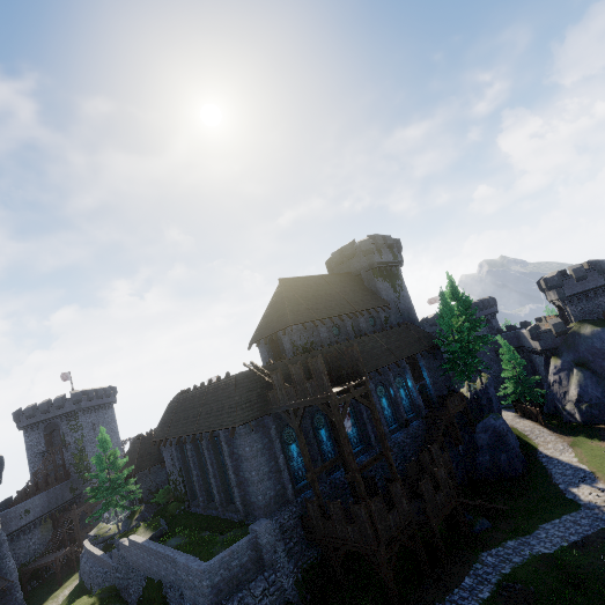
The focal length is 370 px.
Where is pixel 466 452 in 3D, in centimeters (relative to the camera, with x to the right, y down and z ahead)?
(1587, 1453, 3534)

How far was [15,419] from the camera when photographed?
63.7 meters

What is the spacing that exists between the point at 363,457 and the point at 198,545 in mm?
13108

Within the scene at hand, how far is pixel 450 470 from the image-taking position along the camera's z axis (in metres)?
29.6

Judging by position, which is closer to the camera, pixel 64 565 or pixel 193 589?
pixel 193 589

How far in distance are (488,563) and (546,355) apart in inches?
1450

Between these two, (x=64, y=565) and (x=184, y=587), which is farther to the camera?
(x=64, y=565)

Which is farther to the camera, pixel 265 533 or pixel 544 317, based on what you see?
pixel 544 317

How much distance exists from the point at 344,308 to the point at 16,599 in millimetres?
48027

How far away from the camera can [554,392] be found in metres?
46.1

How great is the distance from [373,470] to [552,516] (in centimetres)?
1324

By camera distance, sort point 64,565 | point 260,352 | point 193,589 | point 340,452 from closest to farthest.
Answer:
point 193,589 < point 340,452 < point 260,352 < point 64,565

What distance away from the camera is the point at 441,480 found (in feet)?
78.7

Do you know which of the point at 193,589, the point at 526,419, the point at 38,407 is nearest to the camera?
the point at 193,589

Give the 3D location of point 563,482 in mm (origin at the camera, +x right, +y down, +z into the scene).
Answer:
(22539, 15582, 31304)

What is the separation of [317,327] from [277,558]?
18.5 metres

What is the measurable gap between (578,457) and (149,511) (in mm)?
43416

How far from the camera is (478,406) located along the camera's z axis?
4070cm

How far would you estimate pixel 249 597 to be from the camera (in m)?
20.0

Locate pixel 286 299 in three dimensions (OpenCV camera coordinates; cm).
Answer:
(-149, -27, 3598)

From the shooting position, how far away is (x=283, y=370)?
29.1 metres

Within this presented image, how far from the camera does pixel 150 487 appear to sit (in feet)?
137

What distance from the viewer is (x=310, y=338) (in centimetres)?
3454
